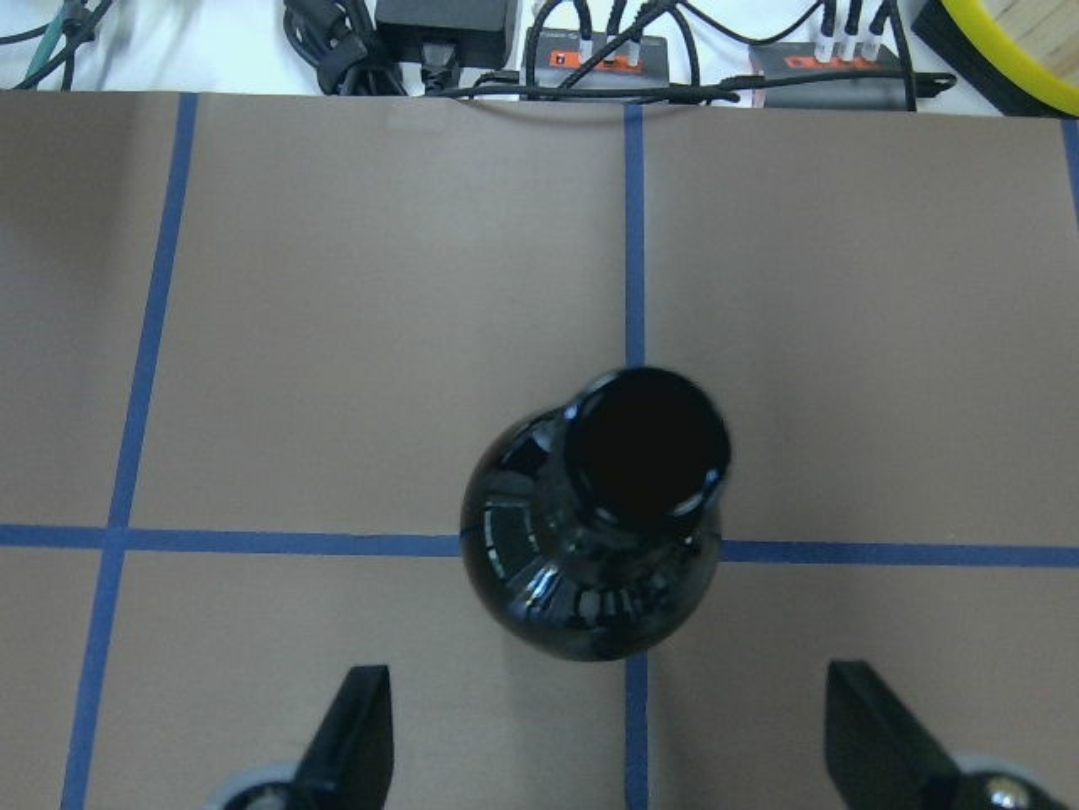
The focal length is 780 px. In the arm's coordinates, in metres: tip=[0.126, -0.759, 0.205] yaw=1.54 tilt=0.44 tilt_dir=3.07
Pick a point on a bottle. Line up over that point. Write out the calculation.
Bottle: pixel (590, 513)
Spot straight below the gripper: (570, 679)
Gap right in the image ≈ -0.006 m (measured in the arm's xy plane; from this camera angle, the point appears right of the landing spot)
Gap up in the image ≈ 0.026 m
Image right, in the arm's axes = (cos(yaw), sin(yaw)) = (cos(1.54), sin(1.54)) = (0.031, 1.000)
Image up, in the arm's axes = (-sin(yaw), cos(yaw)) = (-1.000, 0.031)
Move = gap right · image right + gap up · image up = -0.006 · (0.031, 1.000) + 0.026 · (-1.000, 0.031) = (-0.026, -0.005) m
Target = tip + move = (0.126, -0.759) + (-0.026, -0.005) = (0.100, -0.764) m
Distance to move = √((-0.026)² + (-0.005)²) = 0.026 m
Lined up before moving (within 0.02 m)? 0.026 ≥ 0.02, so no
